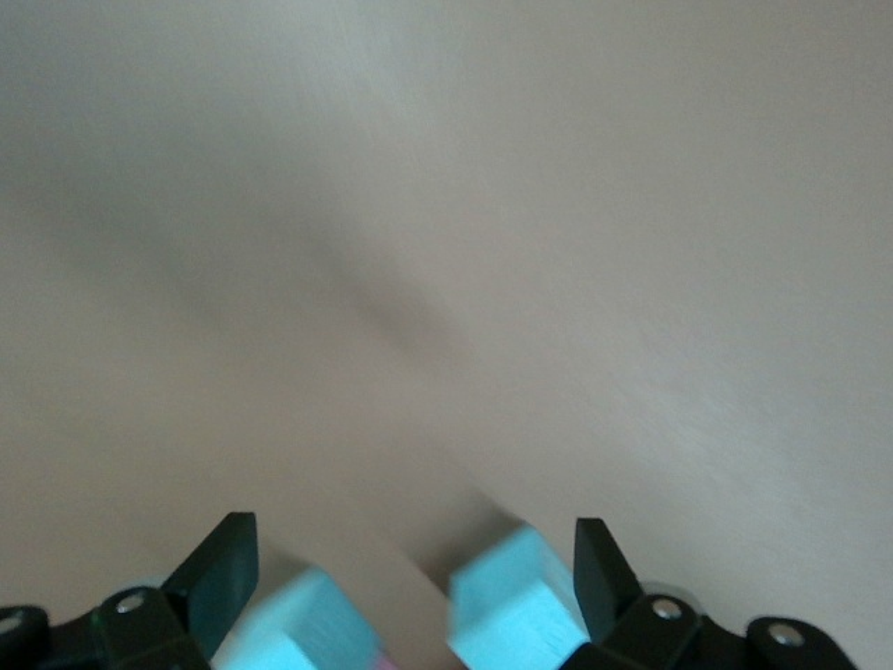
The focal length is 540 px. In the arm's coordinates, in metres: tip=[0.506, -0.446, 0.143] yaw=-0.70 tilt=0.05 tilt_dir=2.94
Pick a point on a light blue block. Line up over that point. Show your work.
Light blue block: pixel (516, 620)
Going straight down, the gripper lands at: (443, 420)
Offset right in the image ≈ 0.037 m
Offset up in the image ≈ -0.085 m
Image right, in the arm's axes = (cos(yaw), sin(yaw)) = (cos(-0.70), sin(-0.70)) = (0.765, -0.644)
Image up, in the arm's axes = (-sin(yaw), cos(yaw)) = (0.644, 0.765)
Move = offset right × image right + offset up × image up = 0.037 × (0.765, -0.644) + (-0.085) × (0.644, 0.765) = (-0.026, -0.089) m
Target = tip + move = (0.506, -0.446) + (-0.026, -0.089) = (0.480, -0.535) m
Length of the move = √((-0.026)² + (-0.089)²) = 0.093 m
Lined up before the move (within 0.02 m)? 0.093 ≥ 0.02, so no
